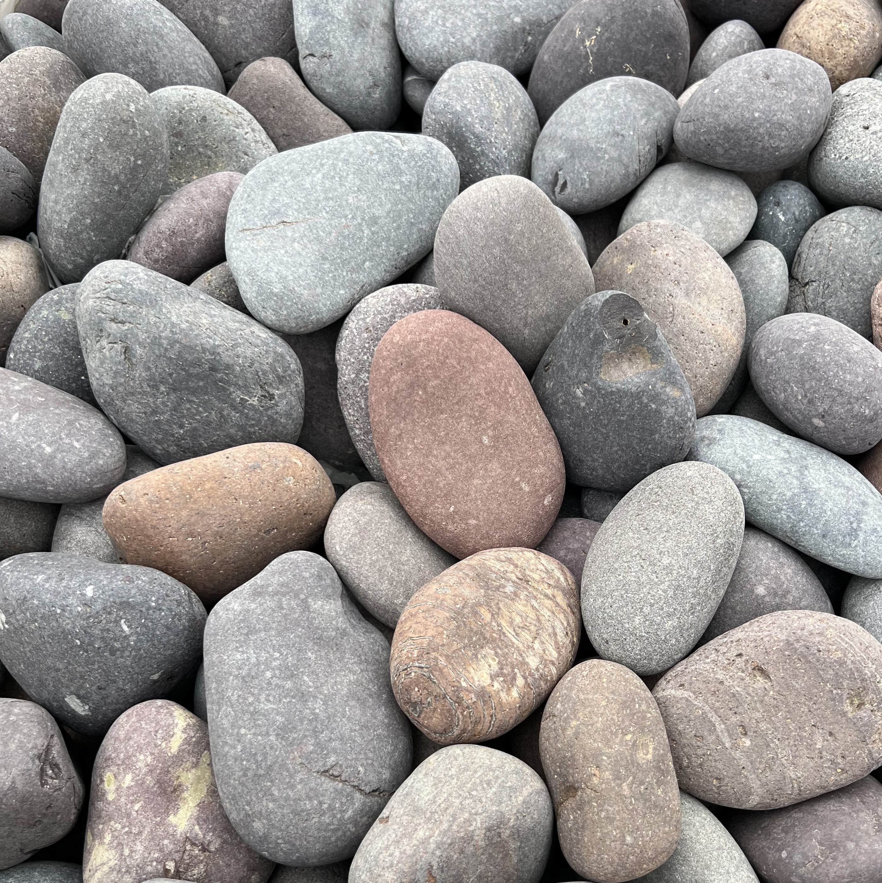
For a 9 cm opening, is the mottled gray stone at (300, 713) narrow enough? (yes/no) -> yes
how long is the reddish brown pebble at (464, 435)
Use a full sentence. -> The object referred to as the reddish brown pebble at (464, 435) is roughly 8.0 cm long.
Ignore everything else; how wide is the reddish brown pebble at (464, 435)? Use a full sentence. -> The real width of the reddish brown pebble at (464, 435) is roughly 5.3 cm.
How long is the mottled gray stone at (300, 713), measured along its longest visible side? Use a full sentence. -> Tip to tip, the mottled gray stone at (300, 713) measures about 8.7 cm.
